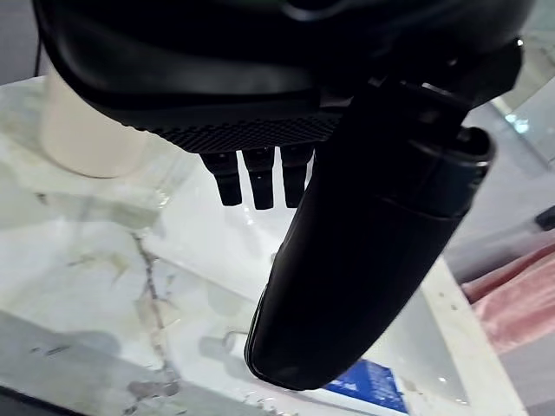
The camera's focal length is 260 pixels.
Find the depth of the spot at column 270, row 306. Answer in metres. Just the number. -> 0.077
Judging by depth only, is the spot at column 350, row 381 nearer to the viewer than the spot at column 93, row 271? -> nope
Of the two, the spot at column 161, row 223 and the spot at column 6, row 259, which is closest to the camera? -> spot at column 6, row 259
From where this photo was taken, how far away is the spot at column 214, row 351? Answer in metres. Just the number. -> 0.212
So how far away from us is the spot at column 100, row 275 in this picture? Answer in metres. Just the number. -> 0.198
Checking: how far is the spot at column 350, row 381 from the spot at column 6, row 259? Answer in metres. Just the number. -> 0.287
